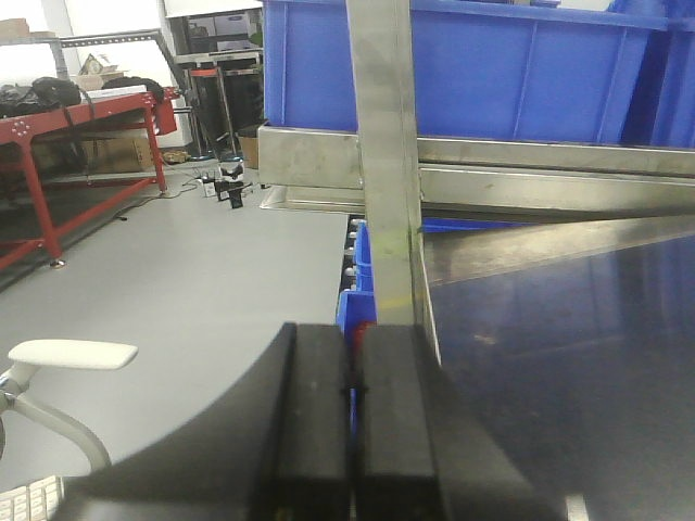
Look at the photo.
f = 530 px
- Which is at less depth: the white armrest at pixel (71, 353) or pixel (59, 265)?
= white armrest at pixel (71, 353)
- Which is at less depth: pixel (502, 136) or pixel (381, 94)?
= pixel (381, 94)
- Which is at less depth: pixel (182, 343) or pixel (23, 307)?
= pixel (182, 343)
